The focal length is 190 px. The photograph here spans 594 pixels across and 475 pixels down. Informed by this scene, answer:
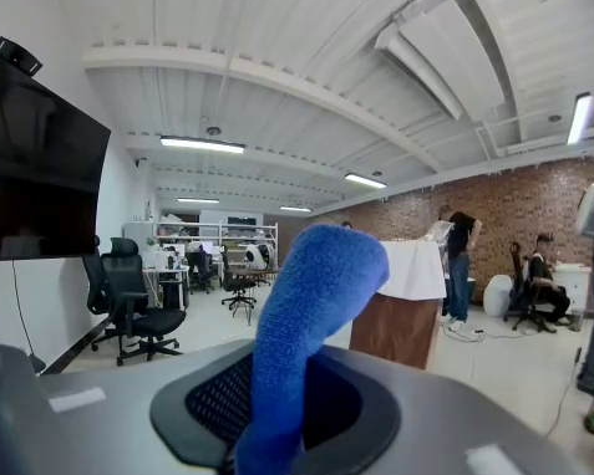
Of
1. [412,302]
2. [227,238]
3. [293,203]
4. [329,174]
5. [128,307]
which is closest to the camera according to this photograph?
[412,302]

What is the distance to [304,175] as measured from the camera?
4.29 m

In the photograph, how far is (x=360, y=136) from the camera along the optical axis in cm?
274.4

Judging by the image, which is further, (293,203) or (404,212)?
(293,203)

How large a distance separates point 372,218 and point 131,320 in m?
5.05

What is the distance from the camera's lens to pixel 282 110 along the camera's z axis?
221.4 cm

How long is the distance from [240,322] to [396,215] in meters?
3.98

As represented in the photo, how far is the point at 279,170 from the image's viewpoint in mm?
4006

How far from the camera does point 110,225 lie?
187.2 cm

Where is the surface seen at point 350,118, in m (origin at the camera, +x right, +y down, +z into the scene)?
(0.677, -1.474, 2.122)

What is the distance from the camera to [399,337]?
2.341 feet

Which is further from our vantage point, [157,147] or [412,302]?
[157,147]

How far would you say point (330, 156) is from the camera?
3.43 meters

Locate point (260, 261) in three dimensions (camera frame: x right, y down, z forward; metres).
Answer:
(-0.500, 0.336, 2.554)

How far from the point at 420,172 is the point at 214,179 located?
4.53 m

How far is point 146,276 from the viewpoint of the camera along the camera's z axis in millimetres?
2068

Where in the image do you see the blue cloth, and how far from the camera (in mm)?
[316, 296], 82 mm

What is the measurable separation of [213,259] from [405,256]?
4.49 meters
